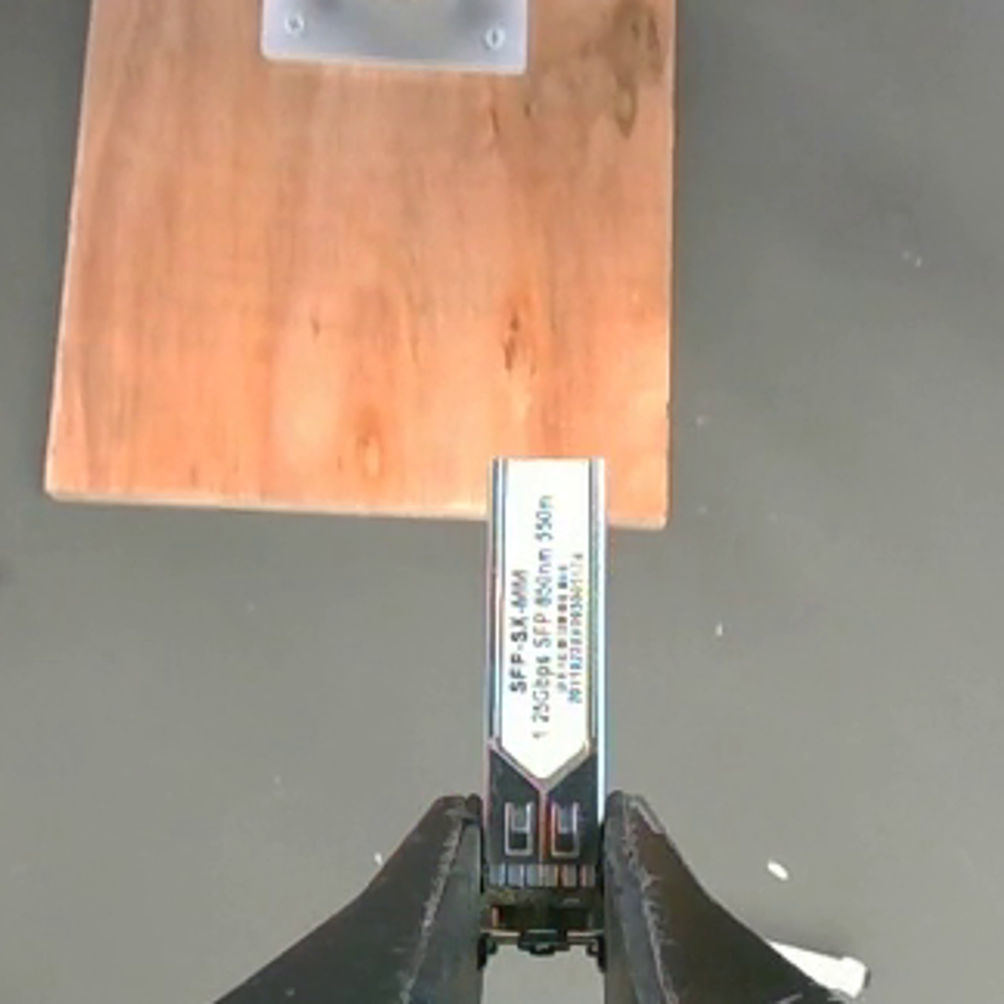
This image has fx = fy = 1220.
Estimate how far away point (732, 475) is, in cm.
45.7
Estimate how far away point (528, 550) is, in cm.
13.5
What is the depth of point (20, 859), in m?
0.420
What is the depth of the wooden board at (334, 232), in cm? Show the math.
True size ≈ 22.3 cm
Edge pixels: (71, 224), (672, 243)
Size in pixels = √((672 - 71)² + (243 - 224)²) = 601 px
Depth = focal length · true size / size in pixels = 1220 · 22.3 / 601 = 45.3 cm
